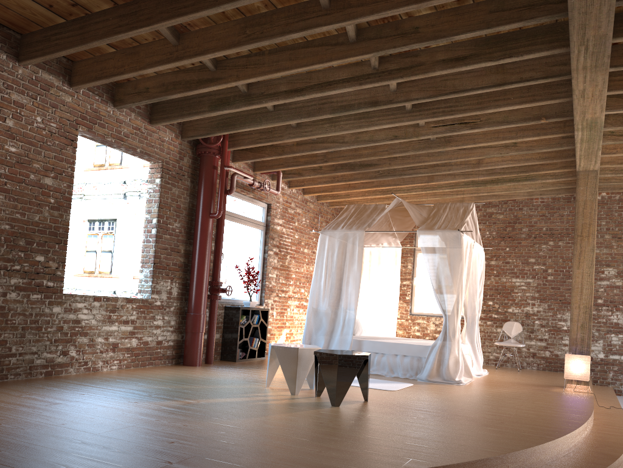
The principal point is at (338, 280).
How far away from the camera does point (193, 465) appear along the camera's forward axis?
2946 millimetres

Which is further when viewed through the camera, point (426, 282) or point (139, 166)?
point (139, 166)

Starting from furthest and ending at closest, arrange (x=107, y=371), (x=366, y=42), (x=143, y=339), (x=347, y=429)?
(x=143, y=339), (x=107, y=371), (x=366, y=42), (x=347, y=429)

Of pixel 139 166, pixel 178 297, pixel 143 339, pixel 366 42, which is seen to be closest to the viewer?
pixel 366 42

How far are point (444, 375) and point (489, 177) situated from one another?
368 cm

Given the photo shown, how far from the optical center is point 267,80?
241 inches

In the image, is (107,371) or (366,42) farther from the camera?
(107,371)

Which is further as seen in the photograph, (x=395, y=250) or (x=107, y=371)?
(x=395, y=250)

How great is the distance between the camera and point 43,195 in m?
5.53

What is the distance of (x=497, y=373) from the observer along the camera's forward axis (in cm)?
906

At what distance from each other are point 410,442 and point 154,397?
2441mm

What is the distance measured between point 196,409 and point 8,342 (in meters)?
2.24

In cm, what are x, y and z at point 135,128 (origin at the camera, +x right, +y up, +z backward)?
(-251, 187, -661)

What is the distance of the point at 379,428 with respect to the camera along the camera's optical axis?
13.8ft

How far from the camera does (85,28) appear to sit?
16.0ft

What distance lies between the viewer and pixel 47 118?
5.54 m

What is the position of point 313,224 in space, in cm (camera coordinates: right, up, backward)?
(-52, 114, -1098)

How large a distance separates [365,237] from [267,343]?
2.55 metres

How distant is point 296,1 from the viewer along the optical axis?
4.61 metres

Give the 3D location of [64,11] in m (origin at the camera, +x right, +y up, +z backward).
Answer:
(-2.47, 2.41, -4.82)

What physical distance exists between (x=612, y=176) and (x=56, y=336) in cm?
849

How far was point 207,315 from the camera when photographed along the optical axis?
8023 millimetres

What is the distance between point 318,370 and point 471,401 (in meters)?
1.74
